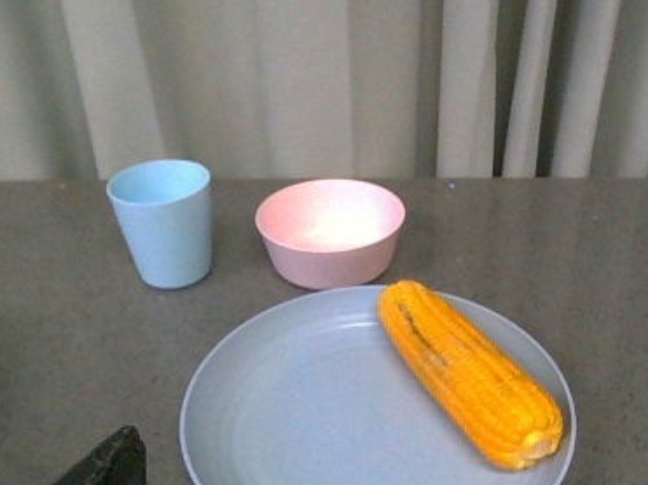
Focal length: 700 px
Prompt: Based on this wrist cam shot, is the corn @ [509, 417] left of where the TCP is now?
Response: no

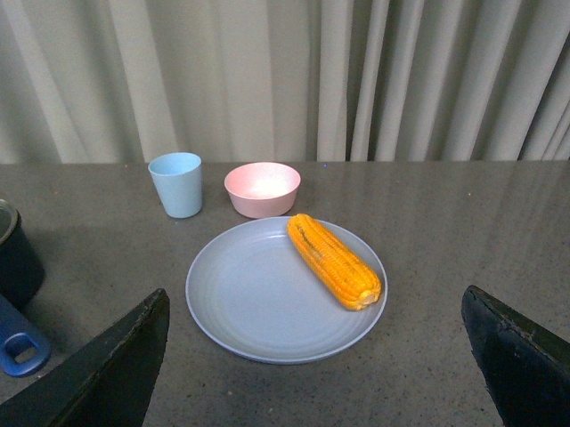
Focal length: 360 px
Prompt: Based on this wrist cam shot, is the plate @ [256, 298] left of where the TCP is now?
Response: yes

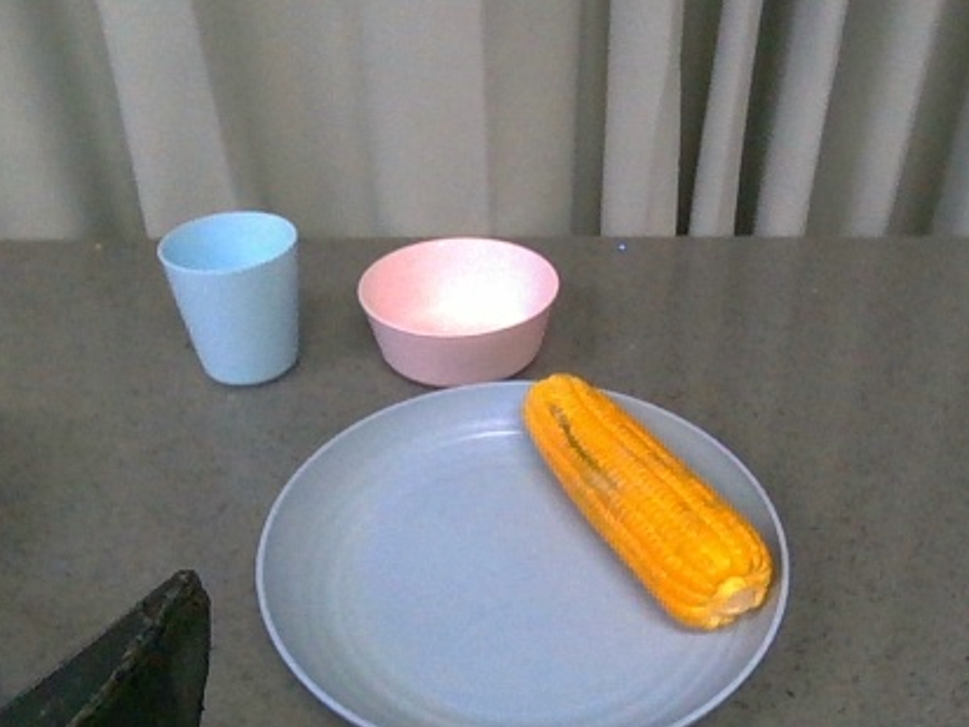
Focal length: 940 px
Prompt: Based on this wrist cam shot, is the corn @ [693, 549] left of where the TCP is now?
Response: no

